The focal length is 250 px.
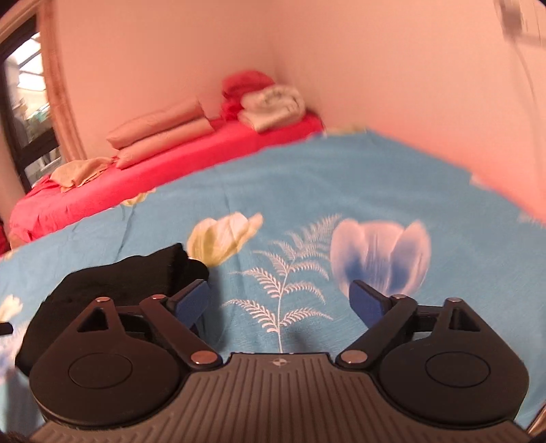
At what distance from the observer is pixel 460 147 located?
16.09 inches

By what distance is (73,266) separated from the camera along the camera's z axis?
0.393m

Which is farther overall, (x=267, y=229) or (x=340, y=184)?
(x=340, y=184)

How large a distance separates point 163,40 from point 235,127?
0.862 m

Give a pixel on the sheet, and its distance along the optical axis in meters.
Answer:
(341, 191), 0.392 meters

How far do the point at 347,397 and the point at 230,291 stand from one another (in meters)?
0.224

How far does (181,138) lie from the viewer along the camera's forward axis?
108.9 centimetres

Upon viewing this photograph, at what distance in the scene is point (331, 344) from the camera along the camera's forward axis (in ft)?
0.593

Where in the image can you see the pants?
(112, 290)

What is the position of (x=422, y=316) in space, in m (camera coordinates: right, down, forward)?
(0.052, 0.035, 0.076)

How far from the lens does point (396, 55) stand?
476 millimetres

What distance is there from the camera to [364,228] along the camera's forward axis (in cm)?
30.2

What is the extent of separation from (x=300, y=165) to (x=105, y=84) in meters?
1.564

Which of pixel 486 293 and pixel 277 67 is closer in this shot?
pixel 486 293

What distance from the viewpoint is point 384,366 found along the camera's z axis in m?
0.050

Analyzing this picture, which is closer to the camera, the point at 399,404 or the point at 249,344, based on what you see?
the point at 399,404

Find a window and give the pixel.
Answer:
[24,112]

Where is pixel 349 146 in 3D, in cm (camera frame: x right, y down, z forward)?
(16.3, -16.7, 54.9)

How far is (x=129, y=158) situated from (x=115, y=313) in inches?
46.13

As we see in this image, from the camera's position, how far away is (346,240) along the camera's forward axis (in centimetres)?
28.6
